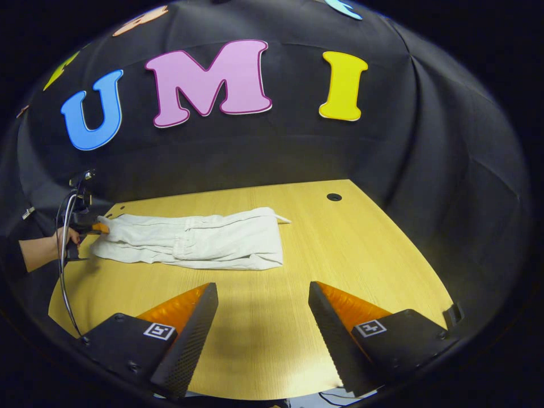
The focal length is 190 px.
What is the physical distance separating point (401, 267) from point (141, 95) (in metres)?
0.944

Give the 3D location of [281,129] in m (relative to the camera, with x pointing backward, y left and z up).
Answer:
(-0.558, -0.036, 0.280)

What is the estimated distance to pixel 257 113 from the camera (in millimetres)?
502

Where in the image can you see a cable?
(63, 284)

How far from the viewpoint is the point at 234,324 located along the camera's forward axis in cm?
27.4

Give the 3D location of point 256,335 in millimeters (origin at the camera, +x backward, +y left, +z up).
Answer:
(-254, 23, -277)

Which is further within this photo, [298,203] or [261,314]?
[298,203]

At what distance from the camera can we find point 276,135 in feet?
1.878

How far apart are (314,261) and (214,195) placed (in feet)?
1.559

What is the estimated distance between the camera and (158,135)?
492 mm

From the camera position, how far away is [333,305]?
107 millimetres

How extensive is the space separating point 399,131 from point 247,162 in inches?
26.05

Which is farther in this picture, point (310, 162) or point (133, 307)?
point (310, 162)

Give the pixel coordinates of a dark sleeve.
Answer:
[7, 258]

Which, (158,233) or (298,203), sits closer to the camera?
(158,233)

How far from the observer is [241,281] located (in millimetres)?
369

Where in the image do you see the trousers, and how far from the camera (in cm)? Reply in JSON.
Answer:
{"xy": [197, 243], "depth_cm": 45.2}

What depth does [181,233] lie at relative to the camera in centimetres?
48.6

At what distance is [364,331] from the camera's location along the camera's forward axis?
2.49 inches

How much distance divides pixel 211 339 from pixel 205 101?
2.228 feet
